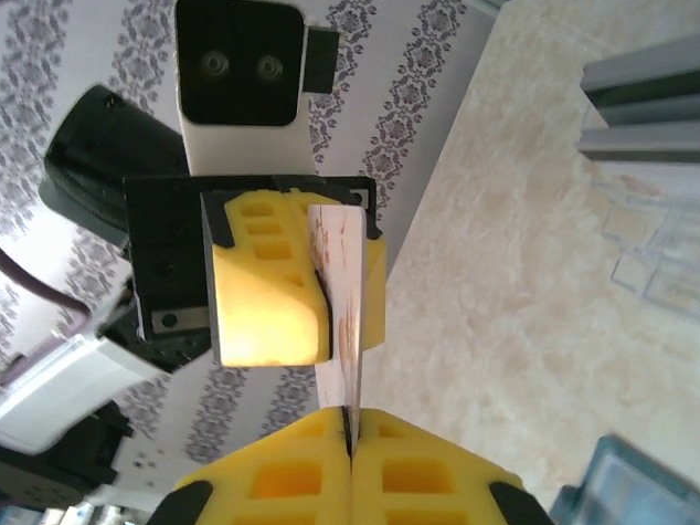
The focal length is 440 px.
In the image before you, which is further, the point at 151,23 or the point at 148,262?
the point at 151,23

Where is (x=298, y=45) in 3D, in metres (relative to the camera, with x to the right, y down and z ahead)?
(-0.018, -0.074, 0.148)

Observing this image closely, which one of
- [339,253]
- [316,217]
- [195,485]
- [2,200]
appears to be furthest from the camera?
[2,200]

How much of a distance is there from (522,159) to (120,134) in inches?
15.84

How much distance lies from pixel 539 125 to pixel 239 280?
0.448m

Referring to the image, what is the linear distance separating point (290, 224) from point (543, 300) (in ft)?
1.028

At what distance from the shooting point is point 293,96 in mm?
157

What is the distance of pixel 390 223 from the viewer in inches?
30.54

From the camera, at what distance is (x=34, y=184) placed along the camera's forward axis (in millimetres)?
663

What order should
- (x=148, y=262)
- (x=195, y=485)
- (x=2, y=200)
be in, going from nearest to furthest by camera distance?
(x=195, y=485) < (x=148, y=262) < (x=2, y=200)

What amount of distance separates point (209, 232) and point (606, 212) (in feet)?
1.075

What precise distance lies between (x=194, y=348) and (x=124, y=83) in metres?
0.535

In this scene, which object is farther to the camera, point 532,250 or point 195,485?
point 532,250

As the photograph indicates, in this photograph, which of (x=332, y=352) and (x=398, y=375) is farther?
(x=398, y=375)

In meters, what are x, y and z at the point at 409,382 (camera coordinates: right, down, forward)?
(0.077, 0.158, 0.567)

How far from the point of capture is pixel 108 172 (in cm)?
21.3

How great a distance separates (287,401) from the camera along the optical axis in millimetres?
858

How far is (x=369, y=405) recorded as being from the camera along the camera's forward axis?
0.674 metres

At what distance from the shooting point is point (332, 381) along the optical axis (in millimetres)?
102

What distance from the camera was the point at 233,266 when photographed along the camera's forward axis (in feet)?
0.358

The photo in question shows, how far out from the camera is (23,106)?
62.9 centimetres

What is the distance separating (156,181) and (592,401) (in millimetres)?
308

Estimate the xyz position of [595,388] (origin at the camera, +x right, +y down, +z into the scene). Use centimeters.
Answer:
(17.3, 8.9, 30.2)
